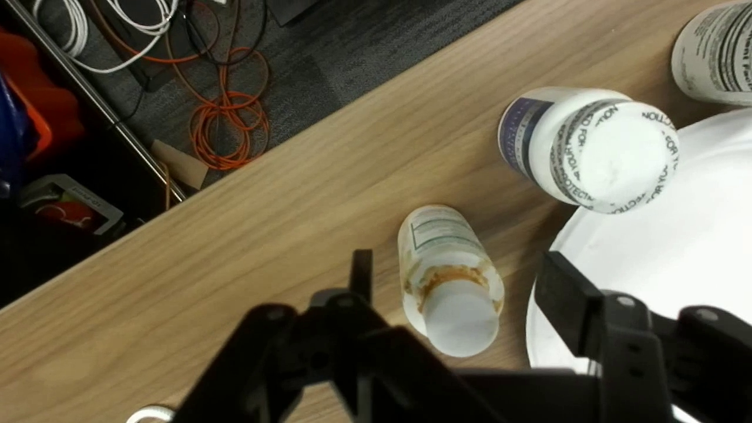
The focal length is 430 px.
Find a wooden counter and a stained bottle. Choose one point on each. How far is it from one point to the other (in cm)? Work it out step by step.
Wooden counter: at (235, 282), depth ≈ 26.2 cm
Stained bottle: at (449, 282), depth ≈ 16.3 cm
Difference across the image ≈ 11.5 cm
Depth difference = 26.2 − 16.3 = 9.9 cm
Total distance = √(difference across the image² + depth difference²) = √(11.5² + 9.9²) = 15.2 cm
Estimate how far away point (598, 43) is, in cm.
21.7
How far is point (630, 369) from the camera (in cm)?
8.8
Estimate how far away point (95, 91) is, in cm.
122.7
